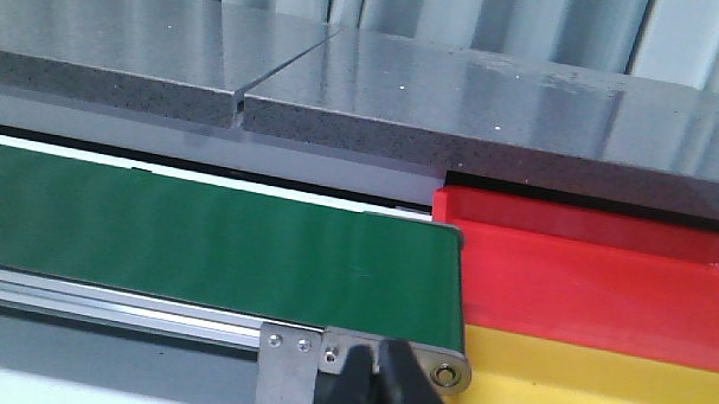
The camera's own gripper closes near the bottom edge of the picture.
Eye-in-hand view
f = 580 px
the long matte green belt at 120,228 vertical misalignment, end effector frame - Down by 59 millimetres
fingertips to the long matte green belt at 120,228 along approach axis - 249 millimetres
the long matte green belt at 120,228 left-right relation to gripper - Left
